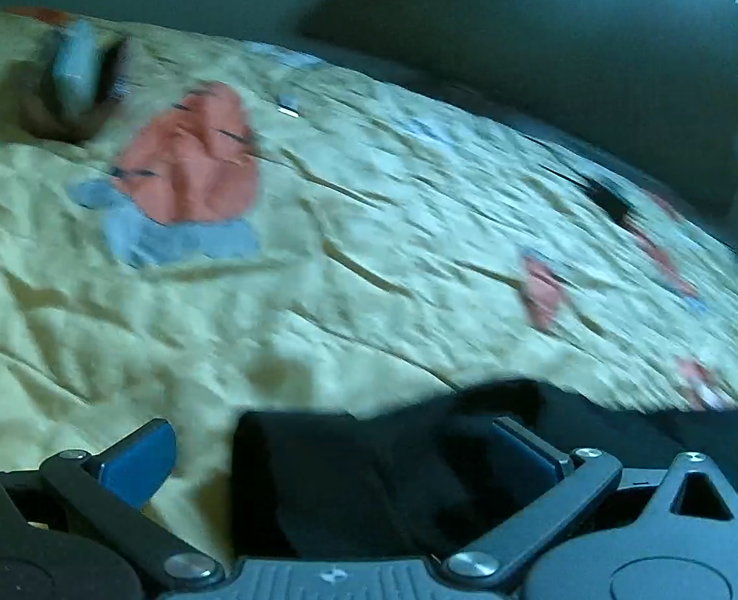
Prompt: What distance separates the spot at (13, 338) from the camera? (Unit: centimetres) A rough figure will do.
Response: Around 14 cm.

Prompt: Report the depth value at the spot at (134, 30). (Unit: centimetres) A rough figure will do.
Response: 43 cm, roughly.

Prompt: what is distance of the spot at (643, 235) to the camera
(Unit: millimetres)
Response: Looks like 627 mm.

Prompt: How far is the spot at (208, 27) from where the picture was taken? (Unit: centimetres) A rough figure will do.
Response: Estimated at 80 cm.

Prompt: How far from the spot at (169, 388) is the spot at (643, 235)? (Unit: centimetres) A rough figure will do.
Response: Approximately 68 cm.

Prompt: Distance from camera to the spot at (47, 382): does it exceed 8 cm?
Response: Yes.

